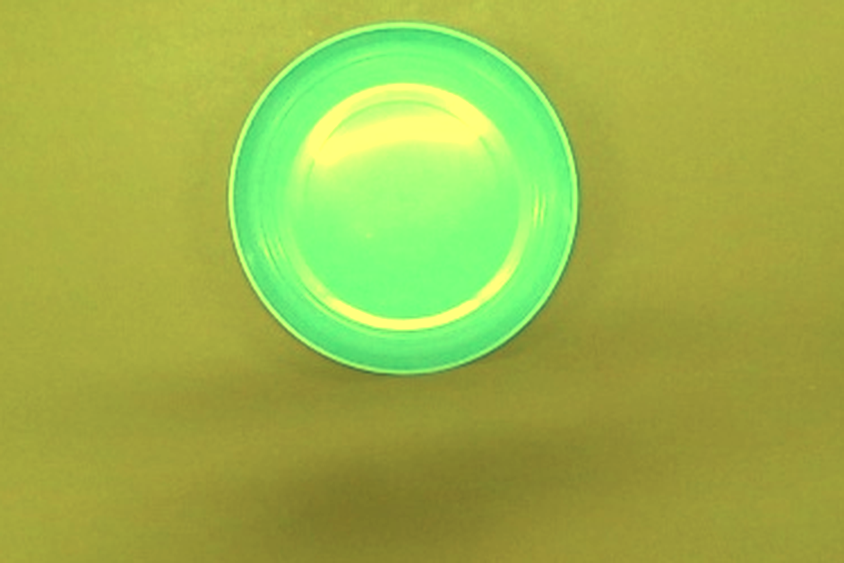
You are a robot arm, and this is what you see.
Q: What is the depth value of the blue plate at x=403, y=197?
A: 0.514 m.
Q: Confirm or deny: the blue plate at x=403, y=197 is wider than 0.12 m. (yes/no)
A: Yes.
